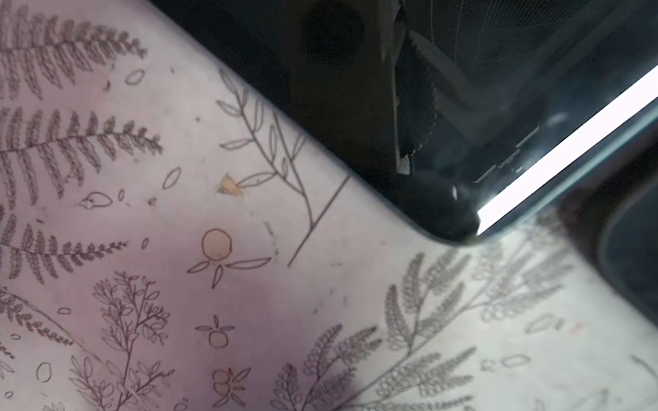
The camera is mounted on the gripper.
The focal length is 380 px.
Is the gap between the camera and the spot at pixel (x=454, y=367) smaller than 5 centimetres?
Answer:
No.
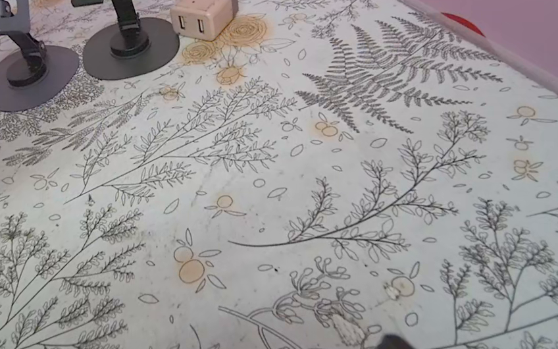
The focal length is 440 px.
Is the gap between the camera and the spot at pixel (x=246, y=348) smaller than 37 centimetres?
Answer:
Yes.
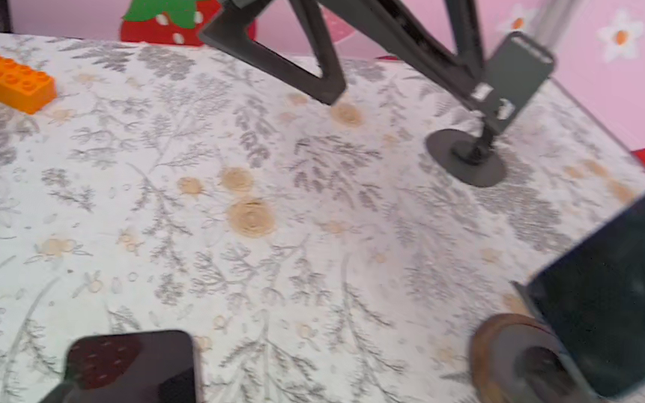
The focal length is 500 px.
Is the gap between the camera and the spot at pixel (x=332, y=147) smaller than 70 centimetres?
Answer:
Yes.
